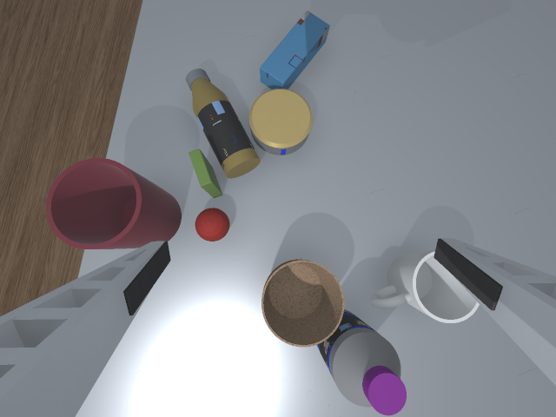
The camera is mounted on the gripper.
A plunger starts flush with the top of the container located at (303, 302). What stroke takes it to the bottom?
8 cm.
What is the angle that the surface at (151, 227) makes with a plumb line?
1 deg.
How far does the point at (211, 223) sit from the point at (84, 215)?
13 cm.
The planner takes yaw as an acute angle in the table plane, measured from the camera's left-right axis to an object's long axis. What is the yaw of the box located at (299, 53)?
54 deg.
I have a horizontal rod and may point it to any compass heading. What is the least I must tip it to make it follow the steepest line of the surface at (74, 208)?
90 deg.
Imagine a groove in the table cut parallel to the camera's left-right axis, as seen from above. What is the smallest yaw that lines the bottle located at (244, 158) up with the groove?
62 deg.
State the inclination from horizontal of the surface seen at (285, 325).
85 deg.
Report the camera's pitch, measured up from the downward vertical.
9 deg.
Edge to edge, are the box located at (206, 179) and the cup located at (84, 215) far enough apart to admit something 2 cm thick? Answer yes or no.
Yes.
